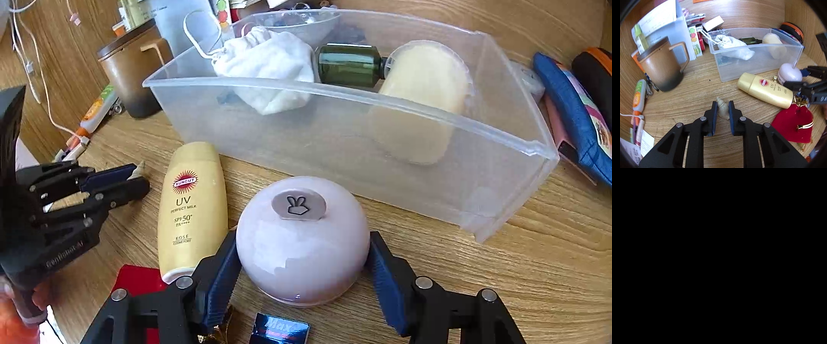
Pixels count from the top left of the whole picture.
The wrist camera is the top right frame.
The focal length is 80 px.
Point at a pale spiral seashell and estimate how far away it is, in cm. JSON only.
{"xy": [722, 109], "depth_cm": 11.6}
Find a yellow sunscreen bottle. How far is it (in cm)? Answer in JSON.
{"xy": [765, 89], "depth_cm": 11.2}
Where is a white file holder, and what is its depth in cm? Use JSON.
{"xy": [681, 25], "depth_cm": 15.7}
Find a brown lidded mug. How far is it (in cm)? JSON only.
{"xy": [662, 67], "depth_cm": 12.4}
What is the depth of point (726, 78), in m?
0.16
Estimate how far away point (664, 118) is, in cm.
12.0
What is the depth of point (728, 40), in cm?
16.2
